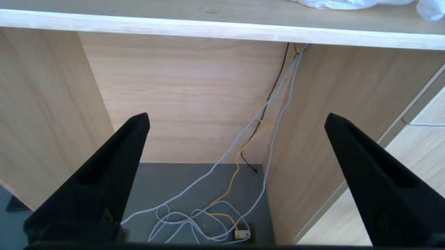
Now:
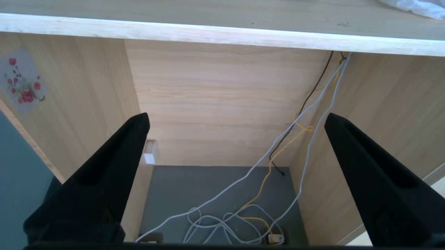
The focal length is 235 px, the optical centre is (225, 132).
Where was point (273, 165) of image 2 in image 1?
[245, 162]
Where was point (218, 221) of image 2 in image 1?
[186, 218]
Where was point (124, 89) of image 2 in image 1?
[81, 84]
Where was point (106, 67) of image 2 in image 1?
[52, 61]
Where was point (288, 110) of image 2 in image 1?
[252, 106]
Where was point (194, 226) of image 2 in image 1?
[161, 222]
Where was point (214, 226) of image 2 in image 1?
[181, 222]
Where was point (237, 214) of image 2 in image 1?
[205, 211]
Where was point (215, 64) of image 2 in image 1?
[173, 60]
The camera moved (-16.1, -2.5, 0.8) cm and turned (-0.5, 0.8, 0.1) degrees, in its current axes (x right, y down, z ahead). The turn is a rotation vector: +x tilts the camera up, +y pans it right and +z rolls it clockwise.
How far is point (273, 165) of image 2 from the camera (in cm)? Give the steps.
In image 1: (245, 162)
Lens distortion: small
Without the rotation = (245, 162) rotated by (0.5, -0.8, -0.1) degrees = (242, 160)
Parallax in x = 242 - 273 = -31 px
Pixels from centre = 242 - 225 = 17 px
Depth = (focal length * move right - pixels from centre * move ahead) / parallax = (235 * (-16.1) - 17 * 0.8) / (-31) = (-3783.5 - 13.6) / (-31) = -3797.1 / (-31) = 122.5 cm
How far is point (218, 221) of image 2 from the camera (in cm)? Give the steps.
In image 1: (186, 218)
Lens distortion: small
Without the rotation = (186, 218) rotated by (0.5, -0.8, -0.1) degrees = (183, 216)
Parallax in x = 183 - 218 = -35 px
Pixels from centre = 183 - 225 = -42 px
Depth = (focal length * move right - pixels from centre * move ahead) / parallax = (235 * (-16.1) - (-42) * 0.8) / (-35) = (-3783.5 - (-33.6)) / (-35) = -3749.9 / (-35) = 107.1 cm
